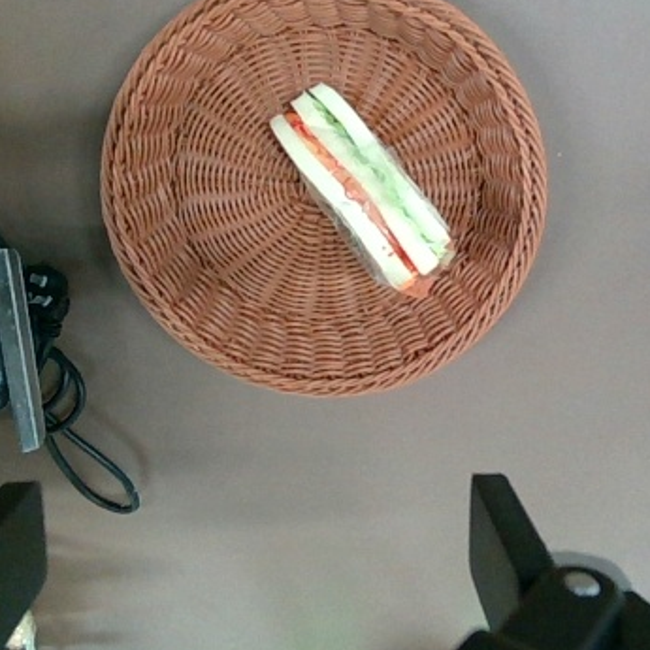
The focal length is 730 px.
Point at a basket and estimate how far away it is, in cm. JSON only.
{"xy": [191, 247], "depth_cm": 53.3}
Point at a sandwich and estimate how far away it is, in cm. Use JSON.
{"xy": [366, 191], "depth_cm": 43.7}
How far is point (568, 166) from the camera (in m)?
0.526
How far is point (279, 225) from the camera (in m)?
0.528
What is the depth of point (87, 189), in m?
0.533
